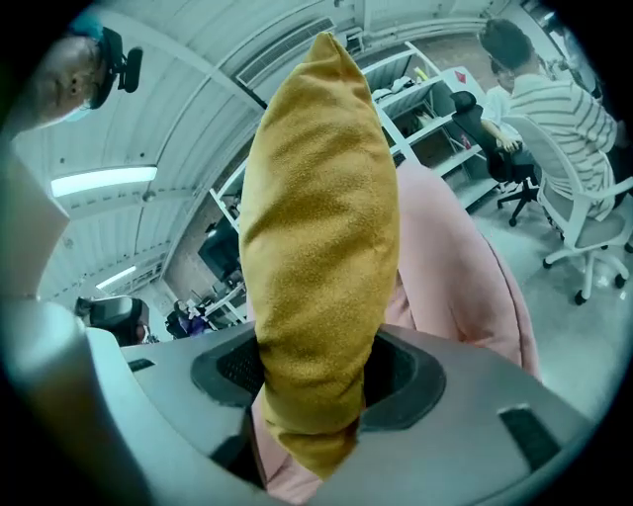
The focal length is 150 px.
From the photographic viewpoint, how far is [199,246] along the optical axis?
9.130 feet

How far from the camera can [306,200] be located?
2.51 inches

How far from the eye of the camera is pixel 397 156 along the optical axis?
1.543 meters

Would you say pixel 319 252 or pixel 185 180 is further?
pixel 185 180

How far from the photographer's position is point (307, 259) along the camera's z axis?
61 millimetres

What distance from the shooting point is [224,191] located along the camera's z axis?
1.562 metres

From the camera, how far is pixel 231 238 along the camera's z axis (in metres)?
2.081

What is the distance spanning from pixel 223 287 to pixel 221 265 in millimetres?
504

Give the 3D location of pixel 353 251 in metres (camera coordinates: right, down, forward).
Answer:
(0.016, 0.000, 0.064)

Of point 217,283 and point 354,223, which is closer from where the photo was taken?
point 354,223

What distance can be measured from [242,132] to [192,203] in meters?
1.676

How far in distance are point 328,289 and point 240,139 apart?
8.752 ft

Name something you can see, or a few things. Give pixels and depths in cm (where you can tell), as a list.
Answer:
- pink seat (445,267)
- pillow (317,247): 6.1 cm

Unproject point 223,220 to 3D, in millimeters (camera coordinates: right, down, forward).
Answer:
(-1395, -464, 1981)

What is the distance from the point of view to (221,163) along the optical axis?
1.949m

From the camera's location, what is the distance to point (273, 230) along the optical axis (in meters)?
0.068

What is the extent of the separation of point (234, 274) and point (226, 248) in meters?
0.515

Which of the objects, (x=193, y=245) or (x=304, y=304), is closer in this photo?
(x=304, y=304)
